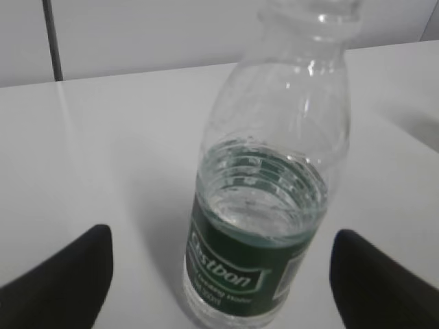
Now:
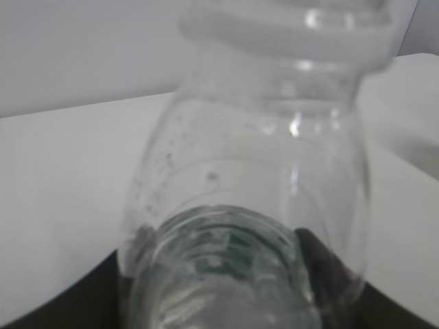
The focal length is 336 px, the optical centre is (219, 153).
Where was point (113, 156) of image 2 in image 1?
[160, 118]
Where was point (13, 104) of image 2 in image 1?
[75, 73]
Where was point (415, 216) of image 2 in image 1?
[412, 176]
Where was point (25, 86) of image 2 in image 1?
[86, 58]
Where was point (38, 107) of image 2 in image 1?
[95, 77]
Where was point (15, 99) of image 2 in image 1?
[77, 68]
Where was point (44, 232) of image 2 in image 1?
[113, 169]
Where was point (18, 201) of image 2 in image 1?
[91, 147]
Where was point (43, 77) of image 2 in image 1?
[100, 50]
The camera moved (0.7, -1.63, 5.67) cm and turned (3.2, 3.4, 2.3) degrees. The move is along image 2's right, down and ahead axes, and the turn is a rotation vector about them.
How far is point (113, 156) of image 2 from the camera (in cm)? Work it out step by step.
Same point in image 1: (160, 118)
Lens distortion: small
Corrected for the turn = (160, 118) rotated by (-3.2, -3.4, -2.3) degrees = (138, 139)
Disparity in x = 138 - 113 = 25 px
Pixels from centre = 138 - 219 = -81 px
Depth = (focal length · move right - pixels from centre · move ahead) / disparity = (336 · 0.7 - (-81) · 5.67) / 25 = (235.2 - (-459.27)) / 25 = 694.47 / 25 = 27.8 cm
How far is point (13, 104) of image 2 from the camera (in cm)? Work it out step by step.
Same point in image 1: (75, 73)
Lens distortion: small
Corrected for the turn = (75, 73) rotated by (-3.2, -3.4, -2.3) degrees = (50, 97)
Disparity in x = 50 - 13 = 37 px
Pixels from centre = 50 - 219 = -169 px
Depth = (focal length · move right - pixels from centre · move ahead) / disparity = (336 · 0.7 - (-169) · 5.67) / 37 = (235.2 - (-958.23)) / 37 = 1193.43 / 37 = 32.3 cm
